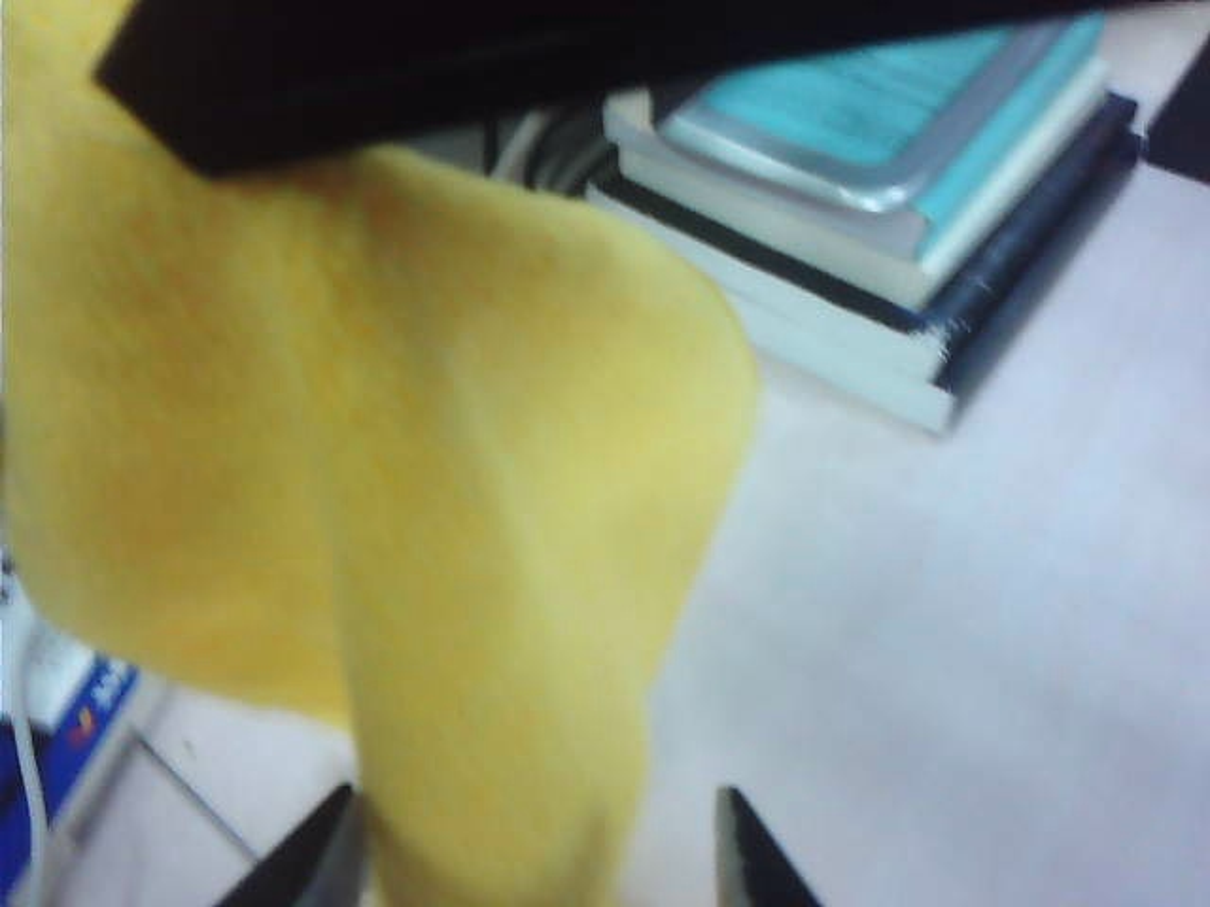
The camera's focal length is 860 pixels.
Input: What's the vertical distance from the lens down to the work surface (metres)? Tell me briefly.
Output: It's 0.318 m up.
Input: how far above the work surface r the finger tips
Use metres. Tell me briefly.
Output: I'd estimate 0.220 m.
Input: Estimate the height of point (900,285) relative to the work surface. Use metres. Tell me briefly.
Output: Its height is 0.058 m.
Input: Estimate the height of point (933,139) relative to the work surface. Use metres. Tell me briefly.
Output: Its height is 0.102 m.
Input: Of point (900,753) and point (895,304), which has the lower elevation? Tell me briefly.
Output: Point (900,753) is lower.
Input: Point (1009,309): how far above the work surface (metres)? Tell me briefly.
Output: It's 0.025 m up.
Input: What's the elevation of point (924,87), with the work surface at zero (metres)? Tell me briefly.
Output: Its height is 0.099 m.
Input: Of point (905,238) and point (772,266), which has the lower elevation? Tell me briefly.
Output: Point (772,266) is lower.
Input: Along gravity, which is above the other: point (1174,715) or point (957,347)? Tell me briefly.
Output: Point (957,347) is higher.
